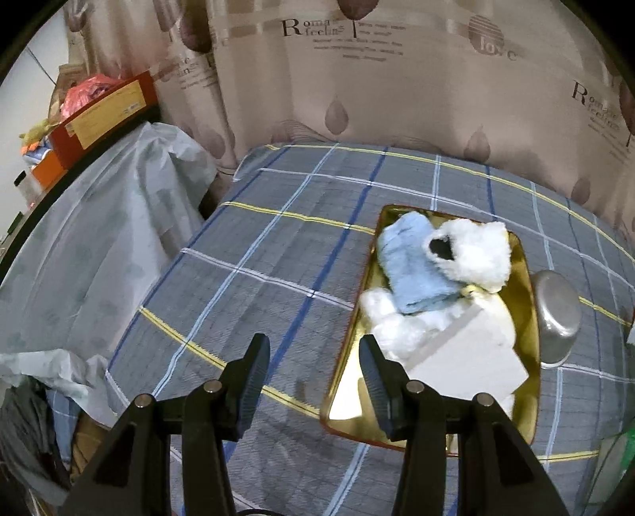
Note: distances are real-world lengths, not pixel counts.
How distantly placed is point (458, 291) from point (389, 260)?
0.083m

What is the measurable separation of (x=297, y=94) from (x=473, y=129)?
1.178 feet

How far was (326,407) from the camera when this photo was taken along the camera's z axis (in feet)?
0.482

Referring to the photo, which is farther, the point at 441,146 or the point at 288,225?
the point at 441,146

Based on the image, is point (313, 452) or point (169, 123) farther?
point (169, 123)

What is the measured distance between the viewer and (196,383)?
0.680 feet

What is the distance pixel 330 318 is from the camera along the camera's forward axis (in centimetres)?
23.7

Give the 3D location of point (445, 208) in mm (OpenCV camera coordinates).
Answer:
(193, -96, 310)

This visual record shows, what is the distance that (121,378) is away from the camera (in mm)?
211

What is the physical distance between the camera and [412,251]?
0.217 metres

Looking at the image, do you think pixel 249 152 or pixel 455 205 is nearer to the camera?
pixel 455 205

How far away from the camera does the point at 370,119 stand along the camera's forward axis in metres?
0.399

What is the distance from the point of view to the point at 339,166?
0.405 meters

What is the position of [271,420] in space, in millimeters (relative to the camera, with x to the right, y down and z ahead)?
(-36, 127, 182)

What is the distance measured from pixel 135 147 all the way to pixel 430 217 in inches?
29.12

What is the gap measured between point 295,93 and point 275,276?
1.342 feet

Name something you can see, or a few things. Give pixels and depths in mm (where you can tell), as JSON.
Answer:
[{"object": "gold tin tray", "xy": [526, 287]}, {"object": "white fluffy pouch", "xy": [476, 254], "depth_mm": 157}, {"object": "light blue fluffy cloth", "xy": [412, 270], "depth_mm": 206}, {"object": "metal bowl", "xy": [558, 313]}, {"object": "checked bedspread", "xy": [277, 254], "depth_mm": 298}, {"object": "red box", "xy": [105, 113]}]

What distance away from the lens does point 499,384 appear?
0.110m
